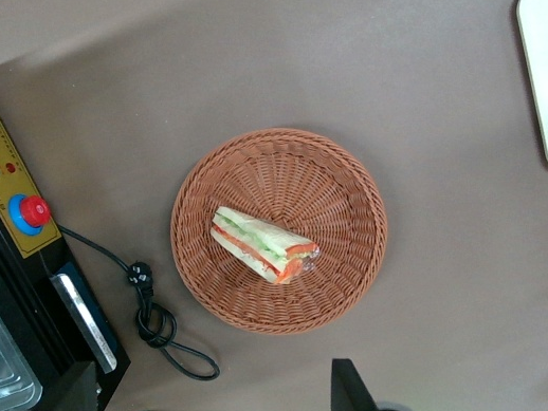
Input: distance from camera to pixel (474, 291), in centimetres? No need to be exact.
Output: approximately 63 centimetres
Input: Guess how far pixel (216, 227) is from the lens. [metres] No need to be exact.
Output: approximately 0.58 metres
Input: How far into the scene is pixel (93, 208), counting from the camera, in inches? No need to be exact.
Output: approximately 24 inches
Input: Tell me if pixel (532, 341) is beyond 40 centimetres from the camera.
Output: yep
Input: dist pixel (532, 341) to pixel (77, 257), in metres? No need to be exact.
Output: approximately 0.72 metres
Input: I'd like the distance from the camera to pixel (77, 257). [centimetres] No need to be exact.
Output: approximately 62 centimetres
